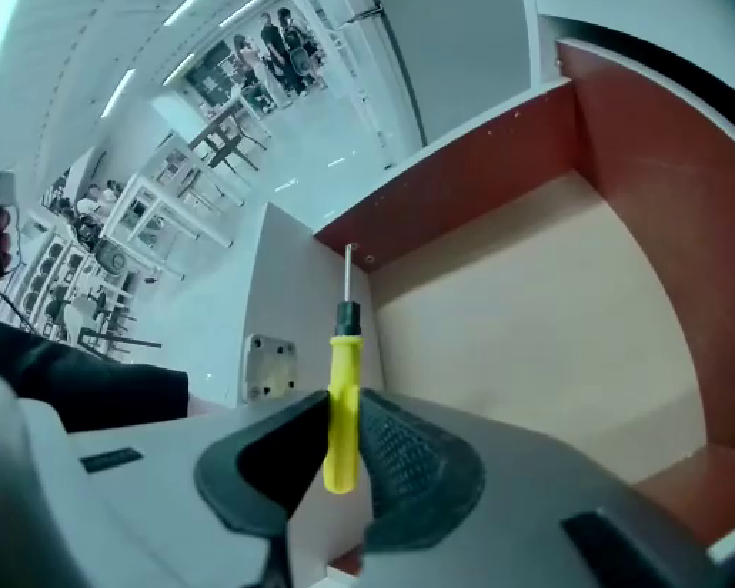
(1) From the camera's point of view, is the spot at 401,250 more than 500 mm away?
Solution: no
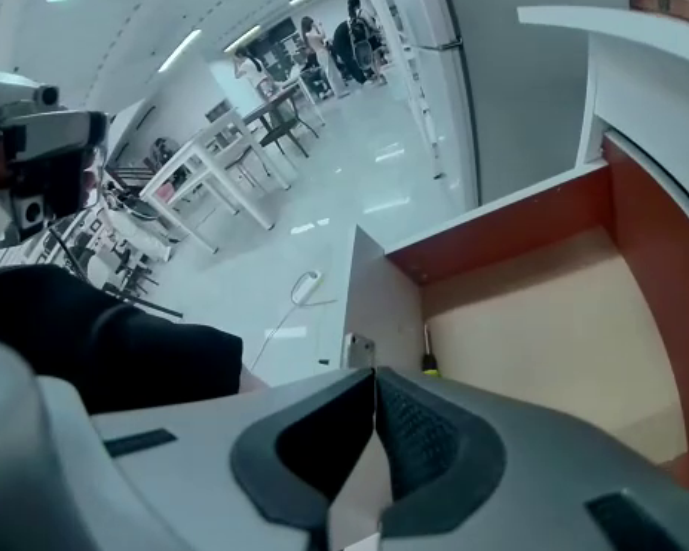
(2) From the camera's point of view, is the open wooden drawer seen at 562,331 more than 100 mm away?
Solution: yes
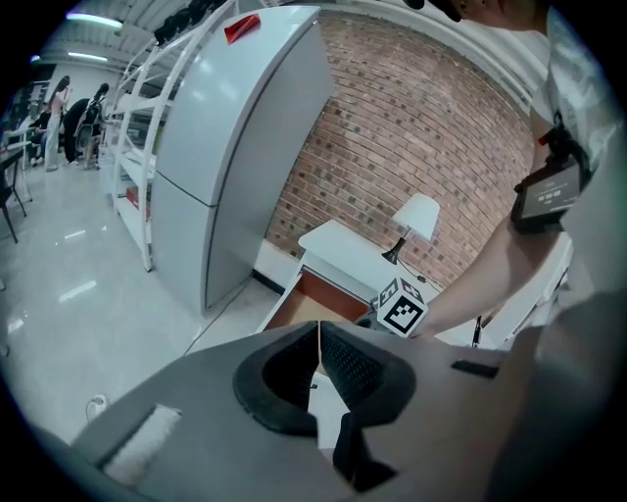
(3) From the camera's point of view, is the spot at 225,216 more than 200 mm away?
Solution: yes
